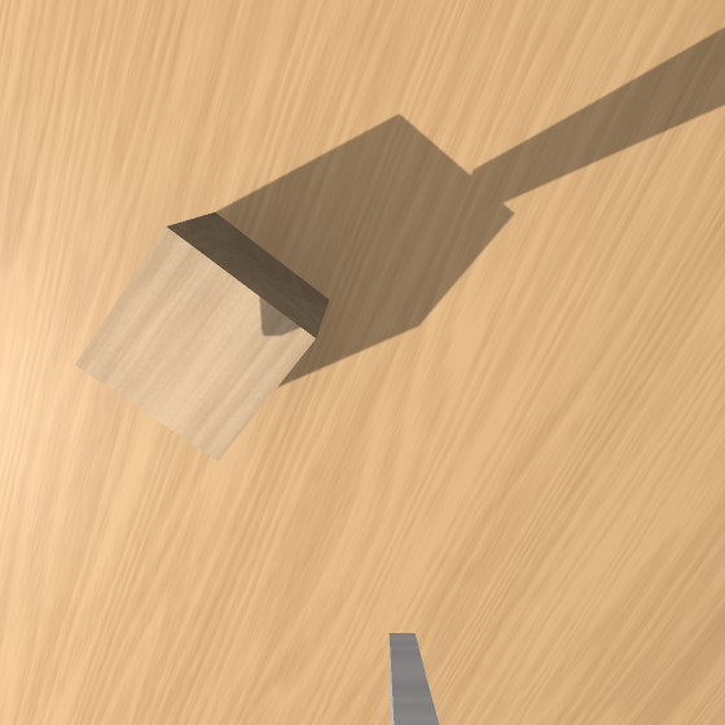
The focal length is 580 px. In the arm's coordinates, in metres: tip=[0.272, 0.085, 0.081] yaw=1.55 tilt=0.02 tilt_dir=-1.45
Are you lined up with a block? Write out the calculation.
Block: at (205, 332)
Spot straight below the gripper: (216, 399)
Gap right in the picture ≈ 0.011 m
Gap up in the picture ≈ 0.031 m
Picture right, in the arm's axes = (cos(yaw), sin(yaw)) = (cos(1.55), sin(1.55)) = (0.021, 1.000)
Picture up, in the arm's axes = (-sin(yaw), cos(yaw)) = (-1.000, 0.021)
Move = gap right · picture right + gap up · picture up = 0.011 · (0.021, 1.000) + 0.031 · (-1.000, 0.021) = (-0.031, 0.012) m
Goal = tip + move = (0.272, 0.085) + (-0.031, 0.012) = (0.241, 0.097) m
Length of the move = √((-0.031)² + 0.012²) = 0.033 m
Lined up (within 0.02 m)? 0.033 ≥ 0.02, so no
